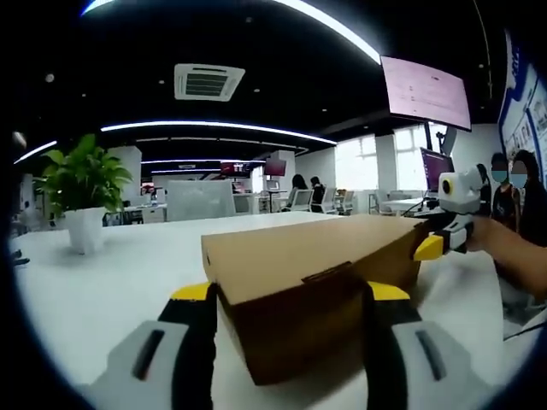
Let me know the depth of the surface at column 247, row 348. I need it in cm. 7.3
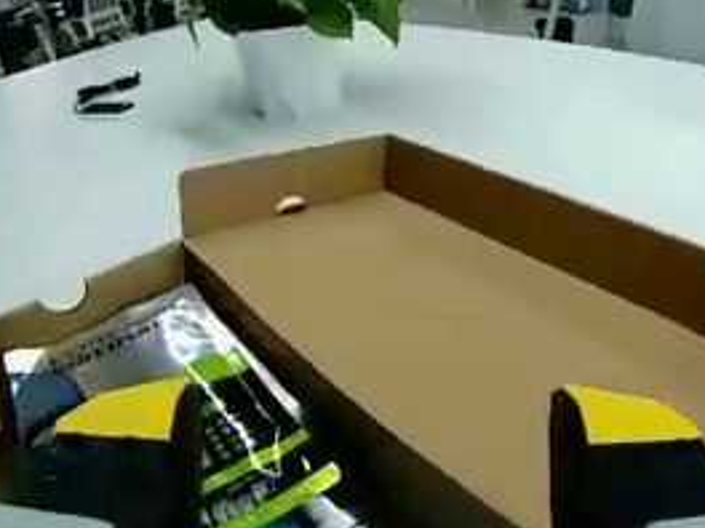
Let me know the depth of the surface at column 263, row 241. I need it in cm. 31.3
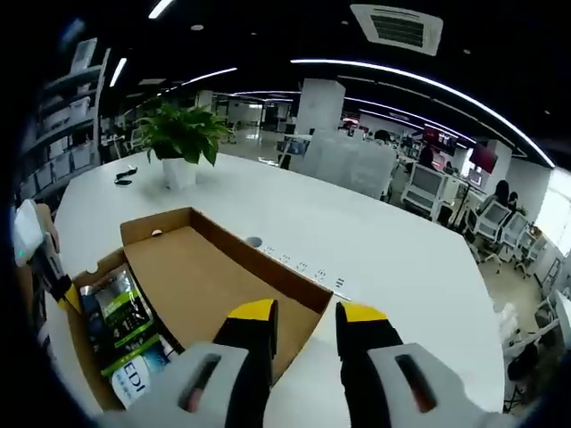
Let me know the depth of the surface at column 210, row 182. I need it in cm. 69.8
